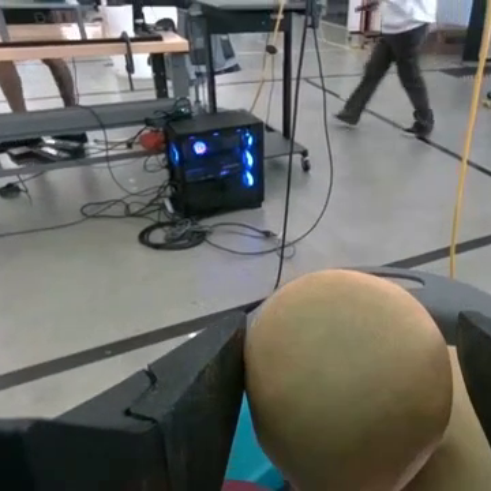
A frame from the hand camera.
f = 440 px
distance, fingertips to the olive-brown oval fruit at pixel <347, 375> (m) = 0.02
